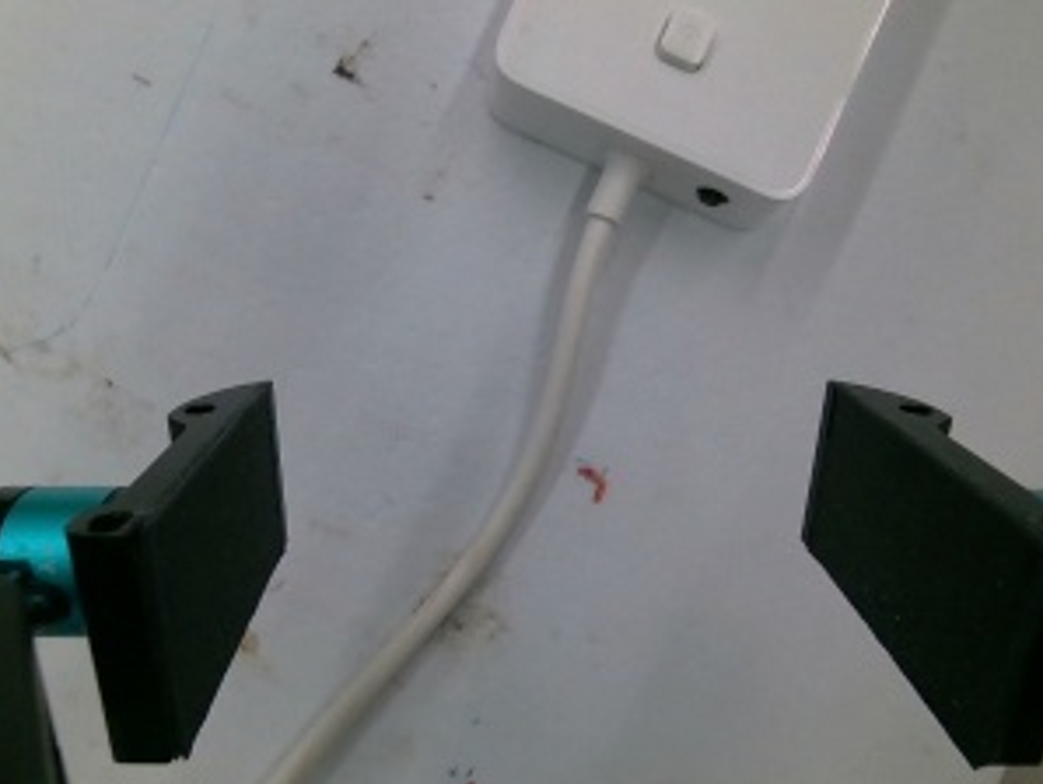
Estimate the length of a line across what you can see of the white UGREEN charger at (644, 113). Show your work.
Physical span ≈ 8.7 cm
Edges: (495, 113), (838, 113)
Span in pixels = 838 - 495 = 343 px
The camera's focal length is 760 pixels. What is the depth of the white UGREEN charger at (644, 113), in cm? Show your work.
Depth = focal length * physical span / span in pixels = 760 * 8.7 / 343 = 19.3 cm
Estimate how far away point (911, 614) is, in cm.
8.7
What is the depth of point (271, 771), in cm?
21.6
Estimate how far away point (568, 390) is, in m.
0.211
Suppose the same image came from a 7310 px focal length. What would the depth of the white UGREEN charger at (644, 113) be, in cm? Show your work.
Depth = focal length * physical span / span in pixels = 7310 * 8.7 / 343 = 185.4 cm
